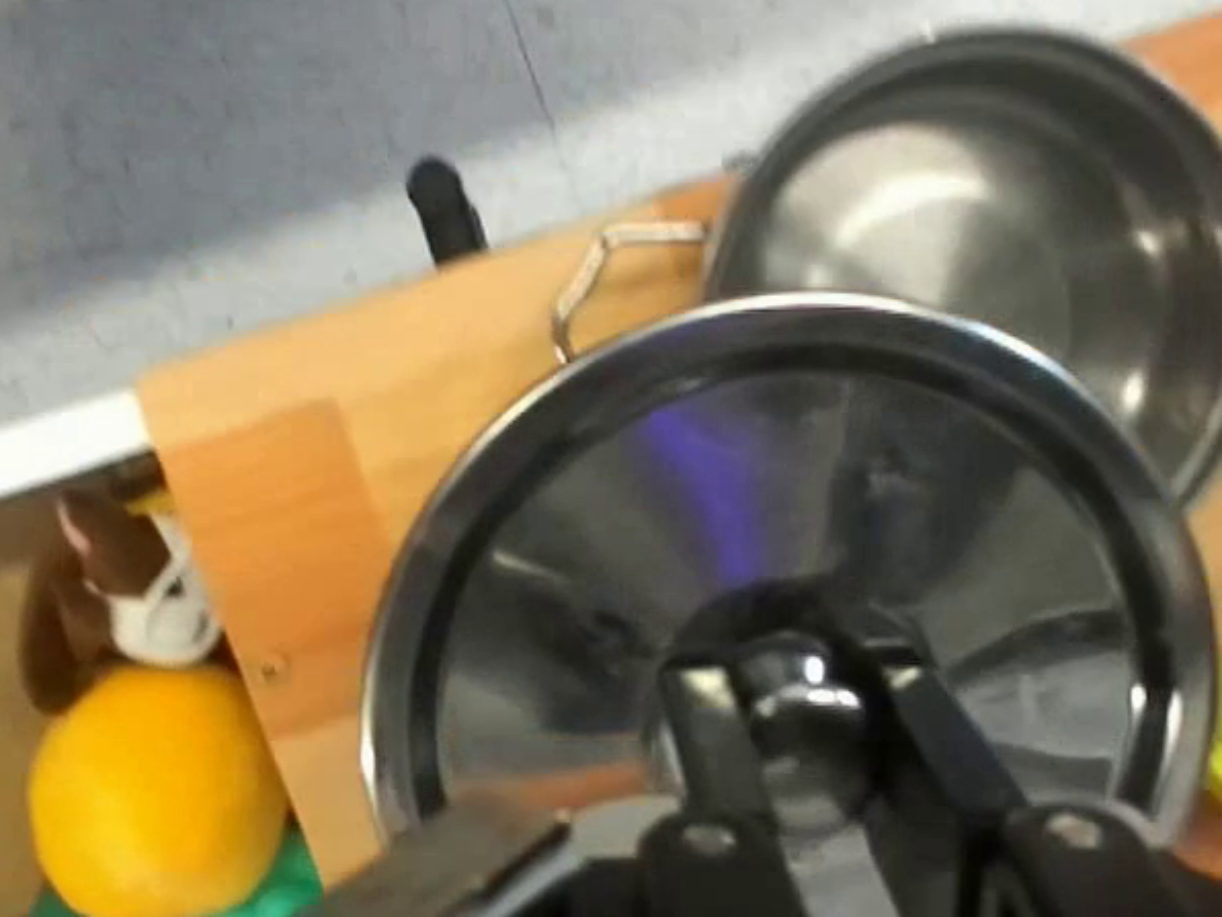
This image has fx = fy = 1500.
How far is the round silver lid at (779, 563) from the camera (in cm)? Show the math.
Actual size ≈ 9.4 cm
Edges: (394, 564), (1197, 562)
Size in pixels = √((1197 - 394)² + (564 - 562)²) = 803 px
Depth = focal length × actual size / size in pixels = 1500 × 9.4 / 803 = 17.6 cm
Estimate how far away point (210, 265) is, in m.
0.82
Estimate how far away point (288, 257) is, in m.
0.82
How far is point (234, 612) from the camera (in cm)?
29.5
